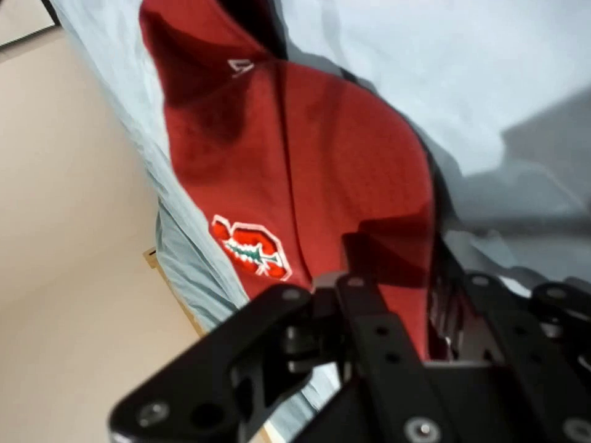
Prompt: Would you say point x=0, y=242 is behind the red fabric cap near x=323, y=178, depth-wise, from the camera's view?
Response: yes

Prompt: in the picture how much farther away point x=325, y=254 is than point x=417, y=86
Response: 4.6 cm

Prompt: Let me check the distance from point x=185, y=225 to the red fabric cap near x=323, y=178.
Response: 129.9 cm

